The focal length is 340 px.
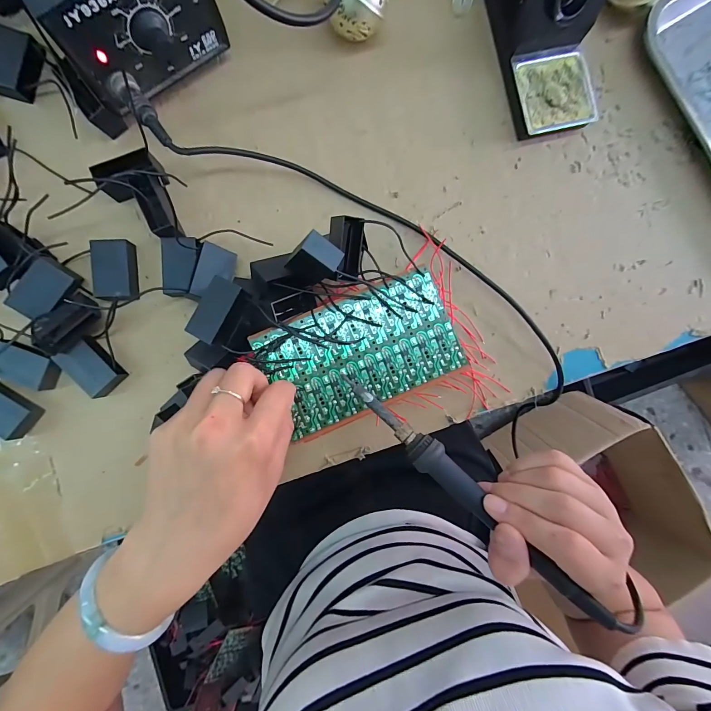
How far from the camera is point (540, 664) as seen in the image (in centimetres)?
20.6

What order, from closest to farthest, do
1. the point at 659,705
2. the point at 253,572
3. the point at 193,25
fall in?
1. the point at 659,705
2. the point at 193,25
3. the point at 253,572

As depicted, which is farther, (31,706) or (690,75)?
(690,75)

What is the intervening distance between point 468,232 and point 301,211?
0.160 meters

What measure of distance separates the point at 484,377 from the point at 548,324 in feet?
0.273

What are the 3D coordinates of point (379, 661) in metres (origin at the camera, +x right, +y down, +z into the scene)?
(0.016, 0.200, 0.219)

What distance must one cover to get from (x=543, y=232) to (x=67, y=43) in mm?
400

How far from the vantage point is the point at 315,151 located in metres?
0.311

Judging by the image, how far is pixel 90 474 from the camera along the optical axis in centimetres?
29.8

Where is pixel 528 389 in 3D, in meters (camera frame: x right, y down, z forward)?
(0.167, 0.033, 0.325)

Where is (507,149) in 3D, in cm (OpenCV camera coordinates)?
(14.8, -19.9, 32.5)

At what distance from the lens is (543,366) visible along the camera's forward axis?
1.055 feet

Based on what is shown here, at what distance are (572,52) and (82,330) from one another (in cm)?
50.2

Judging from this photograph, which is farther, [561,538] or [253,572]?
[253,572]

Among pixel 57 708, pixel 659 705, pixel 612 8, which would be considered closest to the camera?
pixel 659 705

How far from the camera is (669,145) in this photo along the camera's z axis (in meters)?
0.336

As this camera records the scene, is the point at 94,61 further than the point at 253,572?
No

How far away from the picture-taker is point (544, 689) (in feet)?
0.639

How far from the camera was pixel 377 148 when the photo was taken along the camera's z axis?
1.034 ft

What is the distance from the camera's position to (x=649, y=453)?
81.5 cm

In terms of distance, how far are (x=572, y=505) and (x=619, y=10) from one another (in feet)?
1.517

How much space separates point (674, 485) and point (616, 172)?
837 millimetres

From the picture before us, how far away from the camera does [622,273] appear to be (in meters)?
0.331
